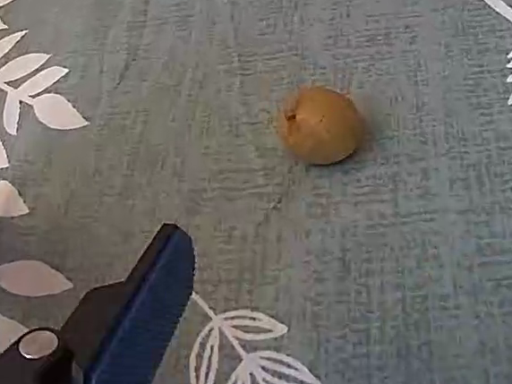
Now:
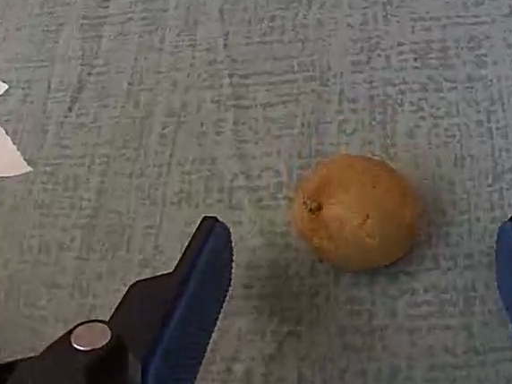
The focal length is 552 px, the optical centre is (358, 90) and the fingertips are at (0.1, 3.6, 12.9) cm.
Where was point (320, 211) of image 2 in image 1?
[294, 118]
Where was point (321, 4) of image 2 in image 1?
[303, 8]
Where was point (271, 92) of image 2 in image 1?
[267, 64]
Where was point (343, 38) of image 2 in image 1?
[317, 29]
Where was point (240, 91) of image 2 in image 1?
[245, 65]
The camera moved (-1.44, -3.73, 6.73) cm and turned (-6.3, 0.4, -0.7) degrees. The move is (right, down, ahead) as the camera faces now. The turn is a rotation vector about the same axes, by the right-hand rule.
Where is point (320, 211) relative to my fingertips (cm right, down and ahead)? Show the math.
Match in image 1: (294, 118)
Lens distortion: small
With the camera's turn undone = (294, 118) rotated by (6.3, -0.4, 0.7) degrees = (290, 56)
Shift in y = 56 − 211 = -155 px
Pixels from centre = 56 − 90 = -34 px
Depth = (focal length × move down − pixels from centre × move ahead) ÷ shift = (552 × (-3.73) − (-34) × 6.73) ÷ (-155) = (-2058.96 − (-228.82)) ÷ (-155) = -1830.14 ÷ (-155) = 11.8 cm
Right of the camera = (x − centre x) × depth ÷ focal length = (320 − 358) × 11.8 ÷ 552 = -0.8 cm
Down from the camera = (y − centre y) × depth ÷ focal length = (211 − 90) × 11.8 ÷ 552 = 2.6 cm
Offset = (right, down, depth) − fingertips = (-0.8, 2.6, 11.8) − (0.1, 3.6, 12.9) = (-0.9, -1.0, -1.1) cm
Between the fingers? maybe
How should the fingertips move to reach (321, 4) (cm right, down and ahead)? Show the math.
Match in image 1: (303, 8)
Lens distortion: small
With the camera's turn undone = (303, 8) rotated by (6.3, -0.4, 0.7) degrees = (299, -56)
Shift in y = -56 − 4 = -60 px
Pixels from centre = -56 − 90 = -146 px
Depth = (focal length × move down − pixels from centre × move ahead) ÷ shift = (552 × (-3.73) − (-146) × 6.73) ÷ (-60) = (-2058.96 − (-982.58)) ÷ (-60) = -1076.38 ÷ (-60) = 17.9 cm
Right of the camera = (x − centre x) × depth ÷ focal length = (321 − 358) × 17.9 ÷ 552 = -1.2 cm
Down from the camera = (y − centre y) × depth ÷ focal length = (4 − 90) × 17.9 ÷ 552 = -2.8 cm
Offset = (right, down, depth) − fingertips = (-1.2, -2.8, 17.9) − (0.1, 3.6, 12.9) = (-1.3, -6.4, 5.0) cm
Between the fingers? no
